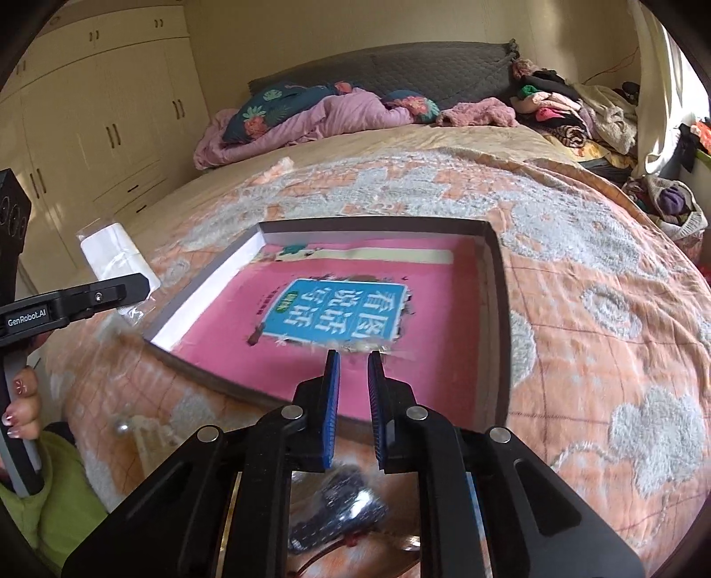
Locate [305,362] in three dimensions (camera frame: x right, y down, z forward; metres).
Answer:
(-0.037, 0.054, 0.205)

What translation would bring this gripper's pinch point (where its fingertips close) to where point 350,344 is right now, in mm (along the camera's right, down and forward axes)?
(-3, 4, 82)

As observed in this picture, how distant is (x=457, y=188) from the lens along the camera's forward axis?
0.436 metres

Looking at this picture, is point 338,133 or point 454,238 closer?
point 454,238

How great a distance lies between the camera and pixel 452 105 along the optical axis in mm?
1436

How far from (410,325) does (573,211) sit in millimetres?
366

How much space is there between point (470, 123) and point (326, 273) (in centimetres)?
126.1

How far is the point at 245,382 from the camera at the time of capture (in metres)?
0.200

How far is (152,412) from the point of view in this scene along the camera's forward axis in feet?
0.612

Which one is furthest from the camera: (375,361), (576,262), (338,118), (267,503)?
(338,118)

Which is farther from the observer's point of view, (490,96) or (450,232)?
(490,96)

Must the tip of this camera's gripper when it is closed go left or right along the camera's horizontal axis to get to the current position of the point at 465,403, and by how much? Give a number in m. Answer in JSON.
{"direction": "right", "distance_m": 0.071}

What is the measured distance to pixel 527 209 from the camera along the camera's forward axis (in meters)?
0.343

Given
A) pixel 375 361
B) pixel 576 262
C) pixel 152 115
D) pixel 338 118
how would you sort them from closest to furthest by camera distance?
pixel 375 361
pixel 576 262
pixel 338 118
pixel 152 115

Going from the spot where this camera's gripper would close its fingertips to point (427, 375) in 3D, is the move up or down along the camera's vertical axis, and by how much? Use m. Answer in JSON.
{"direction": "down", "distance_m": 0.021}

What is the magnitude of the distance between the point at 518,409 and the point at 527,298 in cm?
10.9

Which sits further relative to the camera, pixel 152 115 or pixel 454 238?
pixel 152 115

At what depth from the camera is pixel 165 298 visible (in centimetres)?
33.6

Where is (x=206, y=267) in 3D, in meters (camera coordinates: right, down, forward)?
(-0.172, -0.029, 0.288)

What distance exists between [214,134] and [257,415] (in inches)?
70.48

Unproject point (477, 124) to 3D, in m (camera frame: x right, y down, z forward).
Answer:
(0.607, -0.825, 1.058)

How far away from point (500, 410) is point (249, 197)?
64.0 centimetres

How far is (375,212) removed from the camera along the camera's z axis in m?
0.401

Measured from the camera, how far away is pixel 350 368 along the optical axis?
0.643 ft

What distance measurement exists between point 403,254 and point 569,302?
184 mm

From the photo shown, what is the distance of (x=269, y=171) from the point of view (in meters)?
0.715

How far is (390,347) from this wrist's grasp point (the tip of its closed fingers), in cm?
7.8
